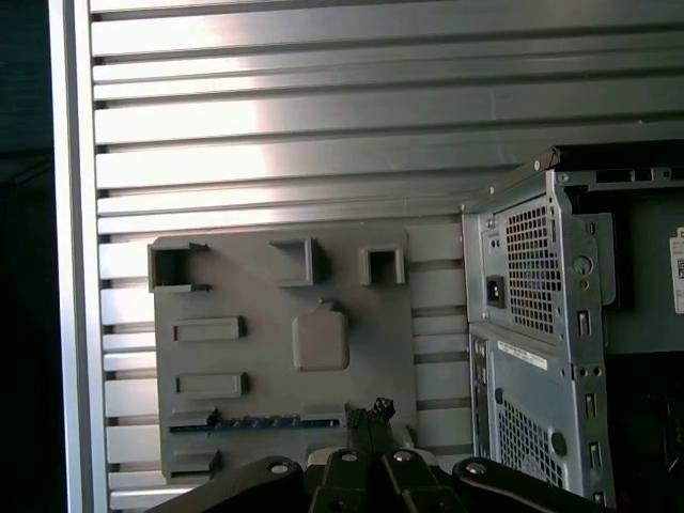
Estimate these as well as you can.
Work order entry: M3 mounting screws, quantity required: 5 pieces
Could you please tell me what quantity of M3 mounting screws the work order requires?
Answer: 5 pieces
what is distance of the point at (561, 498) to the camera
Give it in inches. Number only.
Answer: 3.7
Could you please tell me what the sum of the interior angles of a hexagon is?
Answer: The interior angles of a hexagon add up to 720 degrees.
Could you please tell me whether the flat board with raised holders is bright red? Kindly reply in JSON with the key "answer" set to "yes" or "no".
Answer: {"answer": "no"}
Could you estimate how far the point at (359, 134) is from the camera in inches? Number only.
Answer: 14.5
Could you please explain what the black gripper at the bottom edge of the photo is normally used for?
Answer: It is normally used for grasping and holding objects.
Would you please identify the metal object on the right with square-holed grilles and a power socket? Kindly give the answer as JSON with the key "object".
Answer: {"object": "computer case"}
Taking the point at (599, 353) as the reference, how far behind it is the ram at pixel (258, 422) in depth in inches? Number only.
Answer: 6.0
